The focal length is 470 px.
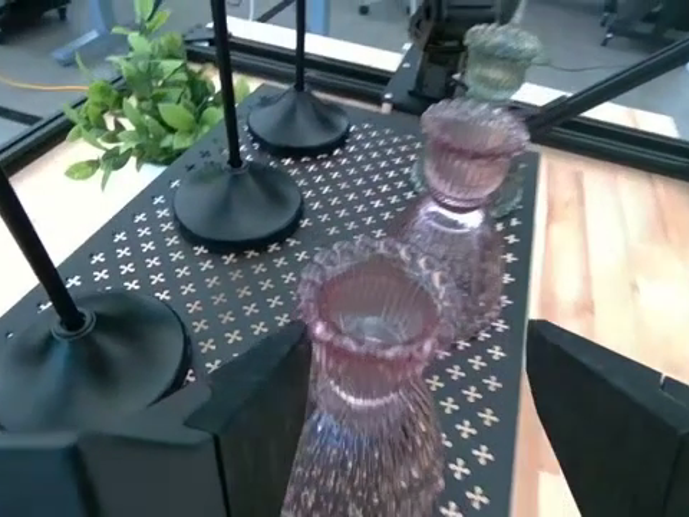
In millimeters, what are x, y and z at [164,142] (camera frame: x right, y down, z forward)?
(-131, -85, 352)

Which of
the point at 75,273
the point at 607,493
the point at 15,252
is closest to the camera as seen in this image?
the point at 607,493

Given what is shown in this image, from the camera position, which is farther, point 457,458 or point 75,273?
point 75,273

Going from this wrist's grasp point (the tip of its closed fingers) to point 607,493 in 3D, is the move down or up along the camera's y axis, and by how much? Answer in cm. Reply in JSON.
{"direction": "down", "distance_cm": 1.8}

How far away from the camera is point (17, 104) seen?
82.42 inches

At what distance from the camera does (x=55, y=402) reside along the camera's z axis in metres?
0.166

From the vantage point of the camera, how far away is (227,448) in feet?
0.205

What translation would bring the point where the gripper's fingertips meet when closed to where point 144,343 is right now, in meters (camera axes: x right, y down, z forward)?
(-0.095, 0.012, 0.074)

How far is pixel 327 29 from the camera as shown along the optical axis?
2.286 metres

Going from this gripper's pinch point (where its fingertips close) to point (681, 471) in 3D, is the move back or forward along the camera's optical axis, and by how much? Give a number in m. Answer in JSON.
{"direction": "back", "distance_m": 0.053}

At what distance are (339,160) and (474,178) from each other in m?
0.149

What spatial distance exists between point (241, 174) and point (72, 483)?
0.701ft

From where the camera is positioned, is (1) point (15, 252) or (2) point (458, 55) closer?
(1) point (15, 252)

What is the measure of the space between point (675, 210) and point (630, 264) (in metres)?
0.139

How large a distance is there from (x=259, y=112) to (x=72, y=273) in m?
0.150

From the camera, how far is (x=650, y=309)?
0.410m

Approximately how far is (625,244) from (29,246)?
512 mm

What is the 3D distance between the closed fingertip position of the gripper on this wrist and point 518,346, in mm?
118

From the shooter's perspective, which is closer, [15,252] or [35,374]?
[35,374]

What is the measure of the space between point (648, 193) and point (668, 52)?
15.9 cm

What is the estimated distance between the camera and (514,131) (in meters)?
0.166

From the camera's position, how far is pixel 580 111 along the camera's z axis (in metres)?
0.552

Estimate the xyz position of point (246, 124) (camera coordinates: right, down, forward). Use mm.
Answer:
(-65, -91, 320)

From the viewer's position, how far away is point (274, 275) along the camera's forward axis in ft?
0.755

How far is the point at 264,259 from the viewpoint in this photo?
0.237 meters

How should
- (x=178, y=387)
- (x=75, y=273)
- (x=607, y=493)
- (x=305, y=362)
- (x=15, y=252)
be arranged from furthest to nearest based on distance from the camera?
(x=15, y=252) > (x=75, y=273) > (x=178, y=387) > (x=305, y=362) > (x=607, y=493)

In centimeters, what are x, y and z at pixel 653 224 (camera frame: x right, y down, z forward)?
(35.1, -3.8, 49.9)
